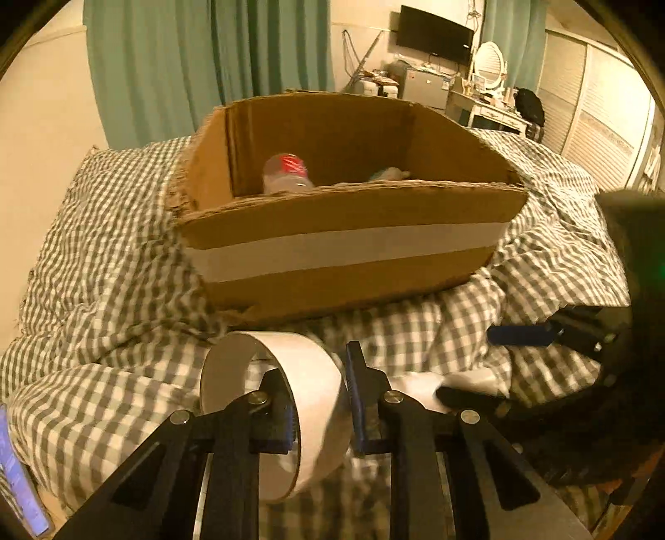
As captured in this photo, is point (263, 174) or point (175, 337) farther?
point (263, 174)

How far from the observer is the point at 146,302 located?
22.8 cm

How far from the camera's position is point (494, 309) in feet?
0.814

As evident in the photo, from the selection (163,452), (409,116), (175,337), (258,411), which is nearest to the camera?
(163,452)

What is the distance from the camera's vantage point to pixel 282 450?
65mm

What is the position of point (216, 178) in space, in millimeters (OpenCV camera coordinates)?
(-113, -101, 231)

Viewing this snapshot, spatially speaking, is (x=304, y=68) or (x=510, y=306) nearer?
(x=510, y=306)

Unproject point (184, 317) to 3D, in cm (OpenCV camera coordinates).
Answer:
(-13.9, 4.0, 22.0)

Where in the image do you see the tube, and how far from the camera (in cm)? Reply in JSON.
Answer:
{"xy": [420, 384], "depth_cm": 16.5}

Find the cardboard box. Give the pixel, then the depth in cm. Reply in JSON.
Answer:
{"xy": [345, 254], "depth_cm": 16.6}

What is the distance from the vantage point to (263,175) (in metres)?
0.317

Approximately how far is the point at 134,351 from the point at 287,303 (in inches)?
6.36

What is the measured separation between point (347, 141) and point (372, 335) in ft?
0.905

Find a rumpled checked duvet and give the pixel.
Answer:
(104, 291)

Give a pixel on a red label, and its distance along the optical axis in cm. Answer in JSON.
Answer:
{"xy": [292, 163], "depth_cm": 30.5}

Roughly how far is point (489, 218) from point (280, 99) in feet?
0.899

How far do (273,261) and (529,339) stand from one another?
6.96 inches

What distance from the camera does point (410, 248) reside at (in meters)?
0.182

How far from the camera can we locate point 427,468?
0.160 ft

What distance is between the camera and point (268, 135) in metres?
0.294

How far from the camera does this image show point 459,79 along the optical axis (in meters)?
1.496

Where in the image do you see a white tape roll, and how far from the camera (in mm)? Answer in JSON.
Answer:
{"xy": [291, 374], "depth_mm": 91}
